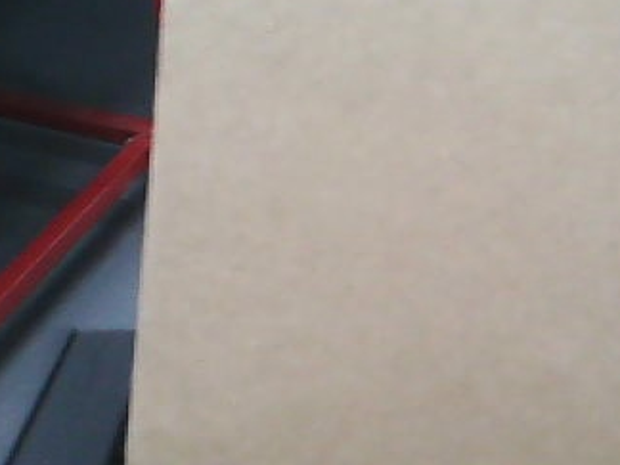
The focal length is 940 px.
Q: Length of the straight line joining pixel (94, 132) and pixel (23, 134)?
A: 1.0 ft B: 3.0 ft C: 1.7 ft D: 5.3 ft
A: A
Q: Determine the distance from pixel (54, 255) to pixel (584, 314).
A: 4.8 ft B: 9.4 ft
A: A
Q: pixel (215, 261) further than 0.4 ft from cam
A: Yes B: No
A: B
